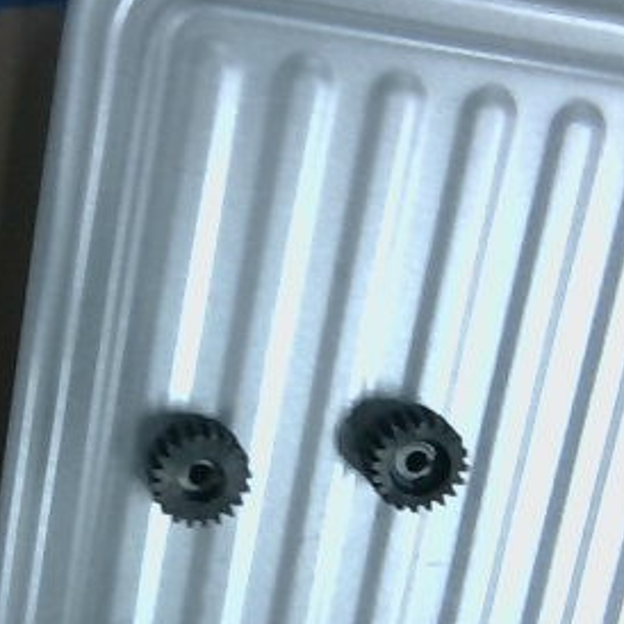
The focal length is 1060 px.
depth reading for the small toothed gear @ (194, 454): 21.9 cm
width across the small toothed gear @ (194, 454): 2.1 cm
